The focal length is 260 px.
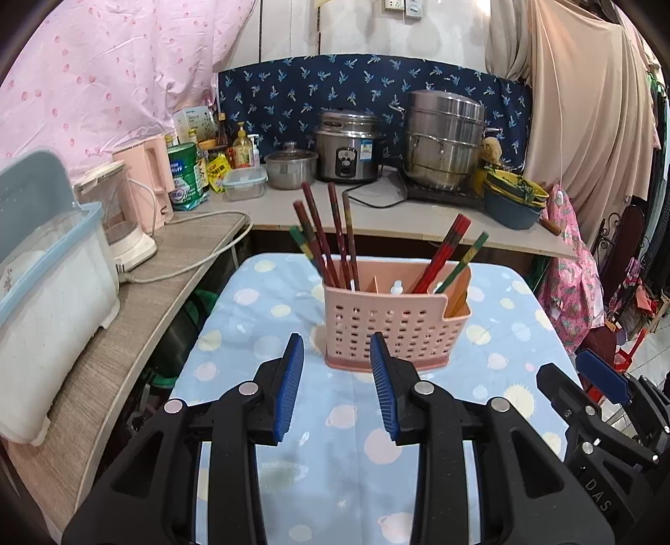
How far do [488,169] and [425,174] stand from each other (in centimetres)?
22.6

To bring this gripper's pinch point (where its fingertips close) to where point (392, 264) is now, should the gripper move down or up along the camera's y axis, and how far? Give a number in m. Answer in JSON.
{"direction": "up", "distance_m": 0.044}

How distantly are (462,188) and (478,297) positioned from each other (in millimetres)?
470

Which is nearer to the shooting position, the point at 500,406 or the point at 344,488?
the point at 500,406

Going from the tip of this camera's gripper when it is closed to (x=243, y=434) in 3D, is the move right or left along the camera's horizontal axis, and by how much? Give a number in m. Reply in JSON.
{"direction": "left", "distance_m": 0.025}

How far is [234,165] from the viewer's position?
0.91 m

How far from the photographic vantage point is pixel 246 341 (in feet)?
1.26

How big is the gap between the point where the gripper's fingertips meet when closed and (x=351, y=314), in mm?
159

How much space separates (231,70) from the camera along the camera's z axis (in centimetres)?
83.6

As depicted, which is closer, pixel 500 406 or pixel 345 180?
pixel 500 406

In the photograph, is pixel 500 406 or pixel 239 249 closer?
pixel 500 406

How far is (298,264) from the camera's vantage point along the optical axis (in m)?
0.56

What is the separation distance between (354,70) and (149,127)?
0.81m

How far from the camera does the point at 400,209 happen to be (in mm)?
723

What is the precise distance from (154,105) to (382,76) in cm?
88.3

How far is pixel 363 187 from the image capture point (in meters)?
0.88

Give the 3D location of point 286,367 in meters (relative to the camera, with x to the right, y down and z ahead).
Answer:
(-0.019, 0.036, 0.091)

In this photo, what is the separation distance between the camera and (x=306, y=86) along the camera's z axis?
89.1cm

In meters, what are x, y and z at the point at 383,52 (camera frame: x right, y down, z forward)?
(0.216, -0.991, 0.834)

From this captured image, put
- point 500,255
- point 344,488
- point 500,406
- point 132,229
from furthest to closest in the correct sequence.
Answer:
1. point 500,255
2. point 132,229
3. point 344,488
4. point 500,406

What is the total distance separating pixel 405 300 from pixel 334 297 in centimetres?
7.6

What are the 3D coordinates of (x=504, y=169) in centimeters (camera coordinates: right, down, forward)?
(66.1, -39.9, 79.3)

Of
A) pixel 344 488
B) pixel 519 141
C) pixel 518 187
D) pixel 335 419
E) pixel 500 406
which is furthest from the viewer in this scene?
pixel 519 141

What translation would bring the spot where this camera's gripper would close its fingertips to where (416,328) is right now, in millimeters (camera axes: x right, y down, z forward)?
(96, 32, 160)

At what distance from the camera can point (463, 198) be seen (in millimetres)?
752

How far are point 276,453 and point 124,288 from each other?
0.41 metres

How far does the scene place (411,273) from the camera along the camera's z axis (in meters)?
0.32
